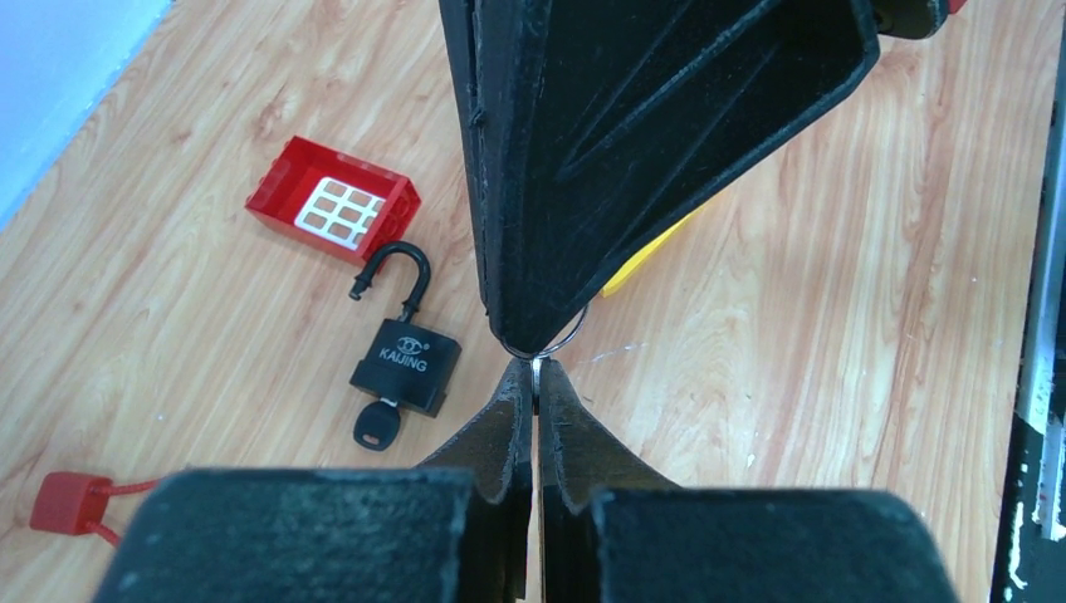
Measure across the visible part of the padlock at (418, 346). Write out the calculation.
Real size: about 5.5 cm
Opposite edges: (371, 346), (459, 346)
Apparent size = 459 - 371 = 88 px
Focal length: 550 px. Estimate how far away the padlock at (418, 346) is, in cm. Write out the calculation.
Depth = focal length * real size / apparent size = 550 * 5.5 / 88 = 34.4 cm
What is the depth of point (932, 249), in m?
0.36
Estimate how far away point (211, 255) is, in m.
0.39
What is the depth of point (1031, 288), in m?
0.35
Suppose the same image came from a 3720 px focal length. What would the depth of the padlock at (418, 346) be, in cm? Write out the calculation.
Depth = focal length * real size / apparent size = 3720 * 5.5 / 88 = 232.5 cm
